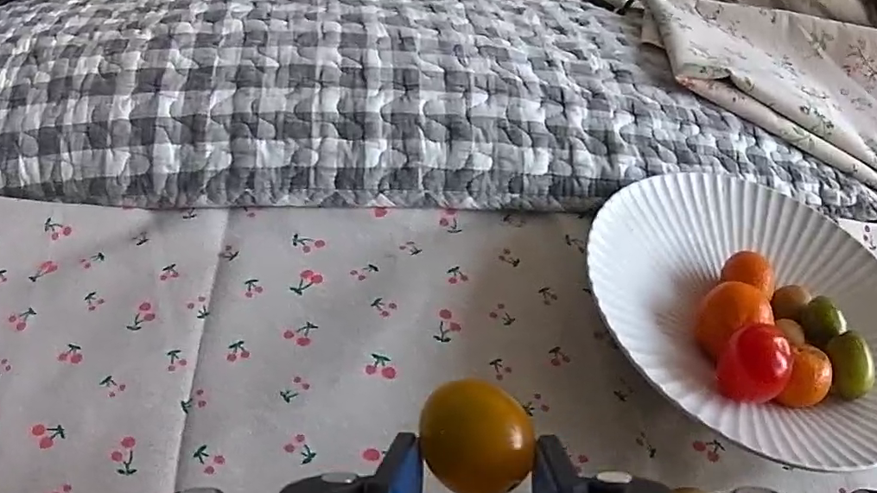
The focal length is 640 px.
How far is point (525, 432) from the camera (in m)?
0.145
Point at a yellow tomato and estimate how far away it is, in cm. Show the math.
Location: (479, 439)
Opposite edges: (431, 394), (520, 483)
Apparent size = √((520 − 431)² + (483 − 394)²) = 126 px
Actual size ≈ 2.9 cm
Depth = focal length × actual size ÷ apparent size = 640 × 2.9 ÷ 126 = 14.7 cm
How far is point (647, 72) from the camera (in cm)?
44.7
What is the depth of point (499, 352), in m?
0.312
